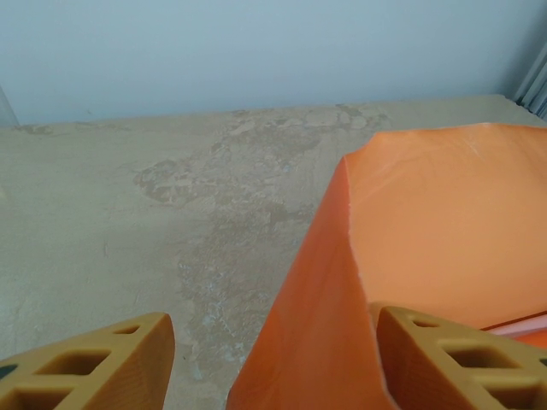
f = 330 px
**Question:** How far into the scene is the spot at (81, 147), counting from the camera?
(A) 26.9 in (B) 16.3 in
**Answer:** (B) 16.3 in

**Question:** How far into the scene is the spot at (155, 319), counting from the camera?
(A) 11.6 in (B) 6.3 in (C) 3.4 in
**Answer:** (C) 3.4 in

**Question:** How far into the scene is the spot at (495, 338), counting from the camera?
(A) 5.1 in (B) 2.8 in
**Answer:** (B) 2.8 in

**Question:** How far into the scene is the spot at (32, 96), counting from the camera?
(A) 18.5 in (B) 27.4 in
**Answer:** (A) 18.5 in

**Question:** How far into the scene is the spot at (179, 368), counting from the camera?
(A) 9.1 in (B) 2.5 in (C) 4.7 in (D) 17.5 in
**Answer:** (A) 9.1 in

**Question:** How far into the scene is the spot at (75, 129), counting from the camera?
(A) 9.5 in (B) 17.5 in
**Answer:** (B) 17.5 in

